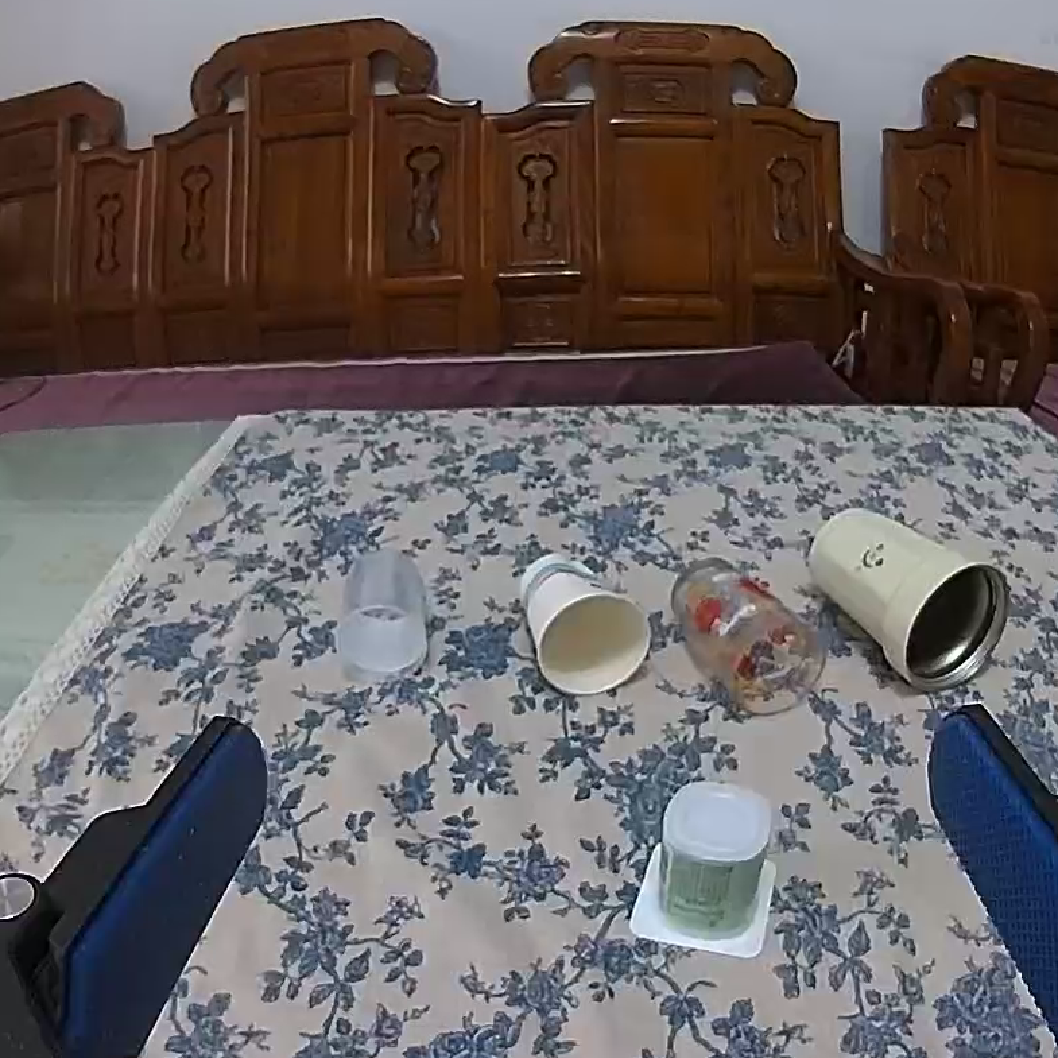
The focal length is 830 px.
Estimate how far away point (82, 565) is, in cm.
62.6
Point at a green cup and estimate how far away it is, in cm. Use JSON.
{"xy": [713, 865], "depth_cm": 31.8}
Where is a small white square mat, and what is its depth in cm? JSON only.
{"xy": [652, 922], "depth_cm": 35.3}
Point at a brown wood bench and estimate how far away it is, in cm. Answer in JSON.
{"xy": [387, 219], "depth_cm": 152.1}
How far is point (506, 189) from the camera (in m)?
1.521
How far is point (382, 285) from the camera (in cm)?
153.8
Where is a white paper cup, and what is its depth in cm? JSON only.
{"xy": [585, 623], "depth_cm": 50.0}
